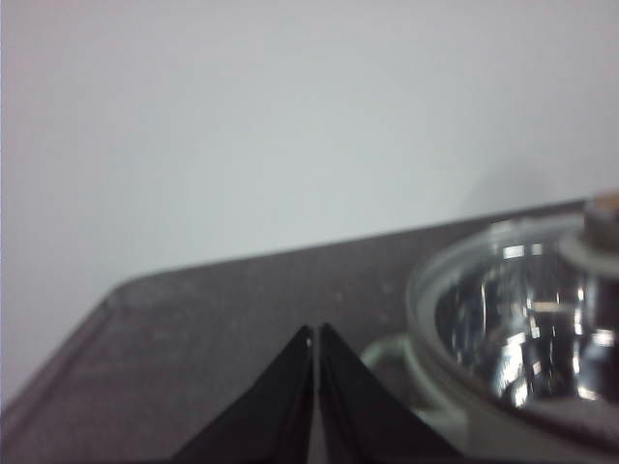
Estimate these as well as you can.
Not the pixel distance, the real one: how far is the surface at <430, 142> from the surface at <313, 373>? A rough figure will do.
692 millimeters.
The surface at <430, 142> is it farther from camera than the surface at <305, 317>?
Yes.
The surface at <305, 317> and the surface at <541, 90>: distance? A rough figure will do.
535 millimeters.
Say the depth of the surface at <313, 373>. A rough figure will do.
107 millimeters.
